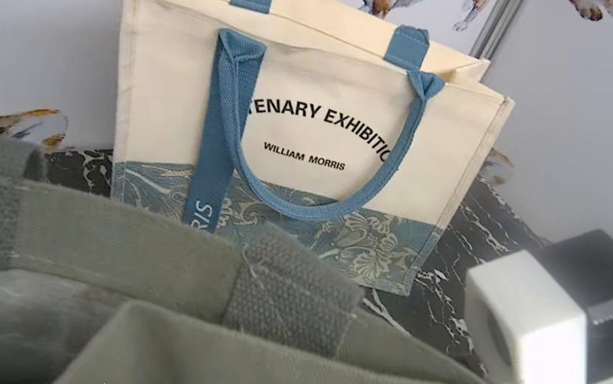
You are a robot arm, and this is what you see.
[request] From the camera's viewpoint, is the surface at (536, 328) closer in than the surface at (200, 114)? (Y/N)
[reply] Y
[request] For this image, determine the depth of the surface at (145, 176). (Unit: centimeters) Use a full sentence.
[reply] The distance between the lens and the surface at (145, 176) is 47.0 cm.
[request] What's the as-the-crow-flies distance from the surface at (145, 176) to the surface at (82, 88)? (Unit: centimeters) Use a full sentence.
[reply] Going straight from the surface at (145, 176) to the surface at (82, 88) covers 16.5 cm.
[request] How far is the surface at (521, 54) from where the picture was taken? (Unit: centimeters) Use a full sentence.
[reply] In this image, the depth of the surface at (521, 54) is roughly 81.9 cm.
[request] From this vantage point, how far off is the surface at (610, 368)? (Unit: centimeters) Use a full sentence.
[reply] The surface at (610, 368) appears at a camera distance of 12.0 cm.
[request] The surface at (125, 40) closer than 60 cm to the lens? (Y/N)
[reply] Y
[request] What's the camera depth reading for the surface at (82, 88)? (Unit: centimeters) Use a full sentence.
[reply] The image puts the surface at (82, 88) at a depth of 56.8 cm.
